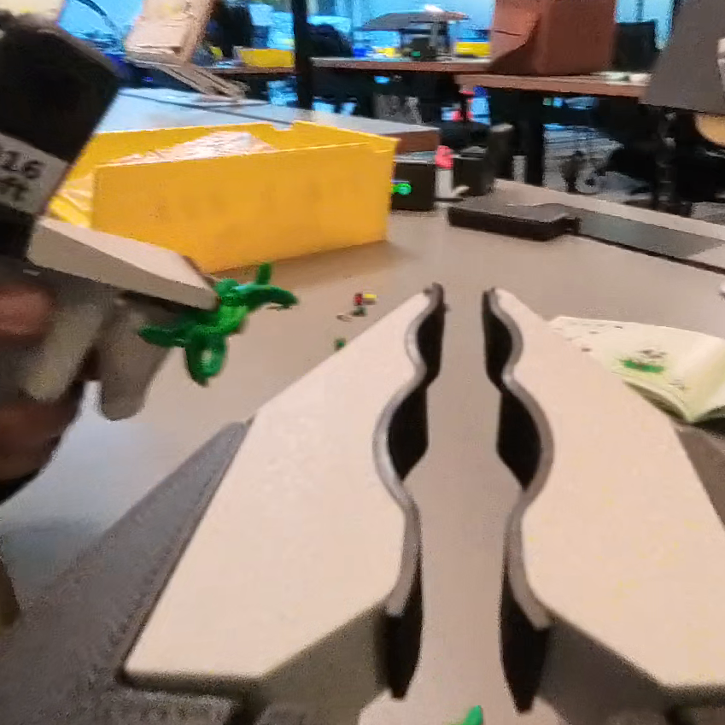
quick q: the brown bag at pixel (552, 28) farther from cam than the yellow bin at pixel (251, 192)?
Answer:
yes
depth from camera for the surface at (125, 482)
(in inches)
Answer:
13.7 in
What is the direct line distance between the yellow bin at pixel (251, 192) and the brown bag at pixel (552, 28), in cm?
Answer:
213.2 cm
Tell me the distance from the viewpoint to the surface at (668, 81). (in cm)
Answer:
57.7 cm
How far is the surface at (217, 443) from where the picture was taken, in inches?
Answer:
3.8 in
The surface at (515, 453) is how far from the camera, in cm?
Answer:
10.7 cm
